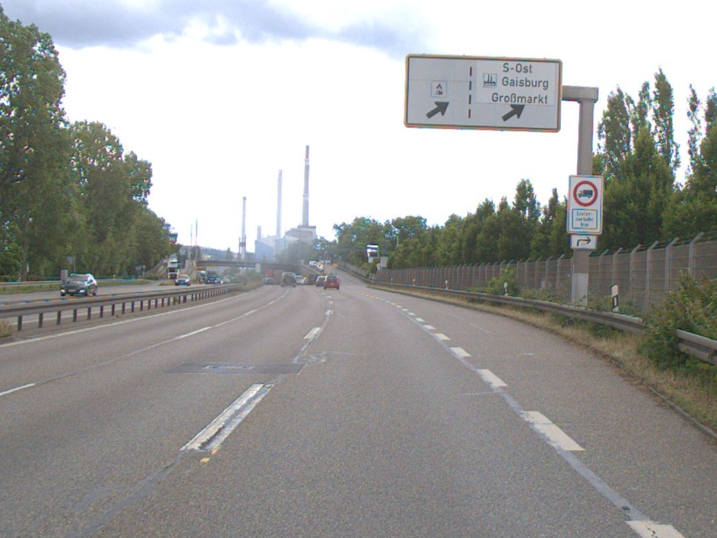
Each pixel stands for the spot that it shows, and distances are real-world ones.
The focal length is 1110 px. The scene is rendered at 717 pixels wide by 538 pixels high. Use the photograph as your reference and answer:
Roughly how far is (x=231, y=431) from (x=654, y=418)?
4.59 metres

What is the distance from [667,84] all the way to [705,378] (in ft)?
200

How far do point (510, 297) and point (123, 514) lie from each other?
41.8 m

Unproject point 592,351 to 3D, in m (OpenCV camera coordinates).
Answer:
(4.91, 1.65, 23.02)

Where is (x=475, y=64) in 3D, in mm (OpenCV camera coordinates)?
(3378, -5622, 31861)

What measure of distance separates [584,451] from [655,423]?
7.39 ft

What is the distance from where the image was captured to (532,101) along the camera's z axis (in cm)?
3173

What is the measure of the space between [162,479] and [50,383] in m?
8.47

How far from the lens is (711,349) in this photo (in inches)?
564

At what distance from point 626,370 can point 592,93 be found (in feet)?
50.4

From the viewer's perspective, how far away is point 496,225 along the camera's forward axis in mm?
72756

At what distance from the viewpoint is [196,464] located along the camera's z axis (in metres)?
9.26

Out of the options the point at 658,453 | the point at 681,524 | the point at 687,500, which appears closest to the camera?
the point at 681,524

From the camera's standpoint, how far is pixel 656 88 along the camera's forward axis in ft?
239

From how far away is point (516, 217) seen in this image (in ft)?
213

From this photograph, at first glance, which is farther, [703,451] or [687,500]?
[703,451]

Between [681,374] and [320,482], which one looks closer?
[320,482]

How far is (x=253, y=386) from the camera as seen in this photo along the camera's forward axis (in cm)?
1568

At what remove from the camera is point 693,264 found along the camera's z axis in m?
19.9

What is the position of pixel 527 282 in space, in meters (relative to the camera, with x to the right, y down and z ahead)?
(7.32, 0.57, 47.69)

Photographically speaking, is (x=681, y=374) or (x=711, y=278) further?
(x=711, y=278)

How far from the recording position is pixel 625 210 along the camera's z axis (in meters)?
40.6

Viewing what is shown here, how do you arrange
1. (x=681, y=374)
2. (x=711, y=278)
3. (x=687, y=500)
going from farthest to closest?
(x=711, y=278) → (x=681, y=374) → (x=687, y=500)
